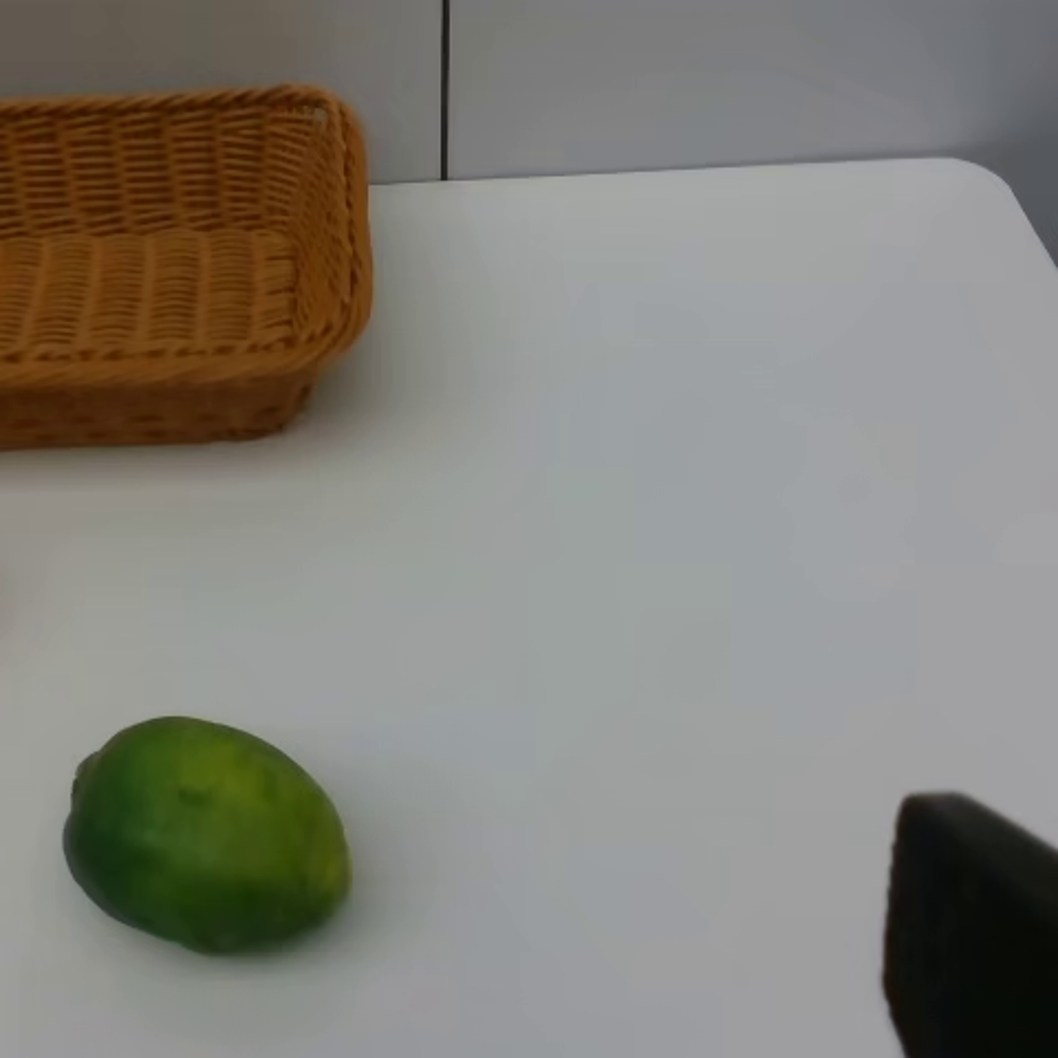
For my lab report, what is the width of the green fruit near [208, 834]?
8.4 cm.
What's the camera depth reading for the whole tan basket near [12, 265]?
63.5 cm.
